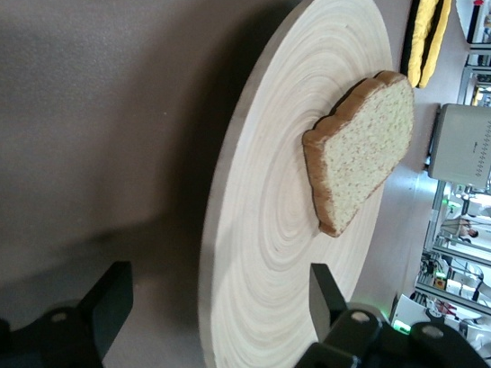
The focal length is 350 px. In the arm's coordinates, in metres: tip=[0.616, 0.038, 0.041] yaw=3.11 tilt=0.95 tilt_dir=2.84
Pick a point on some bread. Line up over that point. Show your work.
Bread: at (353, 148)
Spot straight below the gripper: (159, 257)
Gap right in the image ≈ 0.186 m
Gap up in the image ≈ 0.022 m
Image right, in the arm's axes = (cos(yaw), sin(yaw)) = (cos(3.11), sin(3.11)) = (-1.000, 0.032)
Image up, in the arm's axes = (-sin(yaw), cos(yaw)) = (-0.032, -1.000)
Move = gap right * image right + gap up * image up = 0.186 * (-1.000, 0.032) + 0.022 * (-0.032, -1.000) = (-0.187, -0.016) m
New position = tip + move = (0.616, 0.038) + (-0.187, -0.016) = (0.429, 0.022) m
Length of the move = sqrt((-0.187)^2 + (-0.016)^2) = 0.188 m
Lined up to begin with (within 0.02 m)? 0.188 >= 0.02, so no
